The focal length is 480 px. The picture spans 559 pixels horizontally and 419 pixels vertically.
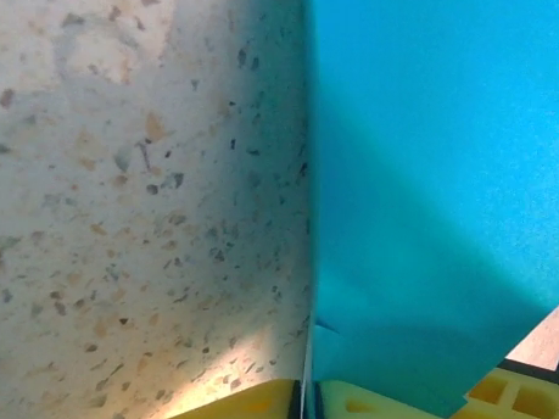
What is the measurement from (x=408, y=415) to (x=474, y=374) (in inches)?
1.70

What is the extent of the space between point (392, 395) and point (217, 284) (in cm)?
5.0

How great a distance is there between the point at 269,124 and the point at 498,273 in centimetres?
5.5

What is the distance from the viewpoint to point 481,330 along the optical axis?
0.330 ft

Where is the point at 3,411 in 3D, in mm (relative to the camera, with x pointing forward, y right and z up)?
(69, -40, -29)

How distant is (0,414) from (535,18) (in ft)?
0.35

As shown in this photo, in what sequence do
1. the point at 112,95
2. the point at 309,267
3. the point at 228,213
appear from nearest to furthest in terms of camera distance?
the point at 112,95 → the point at 228,213 → the point at 309,267

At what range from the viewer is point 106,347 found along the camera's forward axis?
79 millimetres

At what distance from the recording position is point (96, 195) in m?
0.07

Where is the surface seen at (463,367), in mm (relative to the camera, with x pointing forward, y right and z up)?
(105, 42, -36)

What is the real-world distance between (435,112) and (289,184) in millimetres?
32

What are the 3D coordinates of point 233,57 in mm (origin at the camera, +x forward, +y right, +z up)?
(79, -7, 25)

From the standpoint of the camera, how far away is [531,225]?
9.0 cm

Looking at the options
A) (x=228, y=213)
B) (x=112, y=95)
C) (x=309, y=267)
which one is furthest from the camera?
(x=309, y=267)

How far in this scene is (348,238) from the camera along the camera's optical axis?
9.6cm

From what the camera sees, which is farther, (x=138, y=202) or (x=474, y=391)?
(x=474, y=391)

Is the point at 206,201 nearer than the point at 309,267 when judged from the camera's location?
Yes

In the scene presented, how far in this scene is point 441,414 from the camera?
11.0 centimetres

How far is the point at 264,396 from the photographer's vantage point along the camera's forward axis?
7.9 cm

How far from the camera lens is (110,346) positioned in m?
0.08

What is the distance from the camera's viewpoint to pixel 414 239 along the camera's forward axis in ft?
0.31

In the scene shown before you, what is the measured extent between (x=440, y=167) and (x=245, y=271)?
43mm

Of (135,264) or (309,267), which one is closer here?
(135,264)
